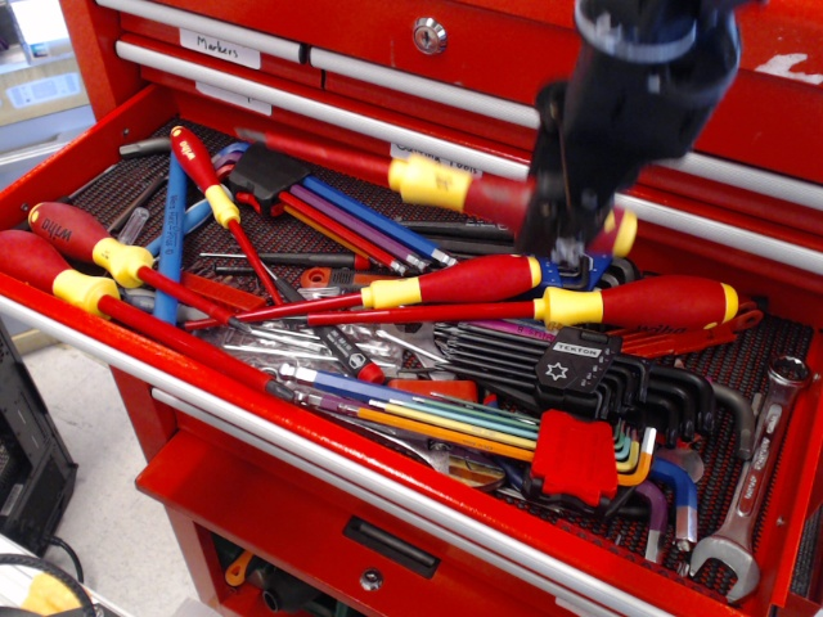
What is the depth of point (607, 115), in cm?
27.2
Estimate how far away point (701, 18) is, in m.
0.23
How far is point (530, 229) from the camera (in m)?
0.30
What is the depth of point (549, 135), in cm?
33.0
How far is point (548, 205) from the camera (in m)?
0.29
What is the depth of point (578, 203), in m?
0.27
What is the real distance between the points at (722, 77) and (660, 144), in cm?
3.4
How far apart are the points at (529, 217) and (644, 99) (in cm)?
6.1
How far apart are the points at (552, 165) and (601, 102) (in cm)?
7.6
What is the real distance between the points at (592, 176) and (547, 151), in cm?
6.9
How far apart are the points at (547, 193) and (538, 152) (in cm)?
6.0
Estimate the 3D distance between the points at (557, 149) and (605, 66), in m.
0.08
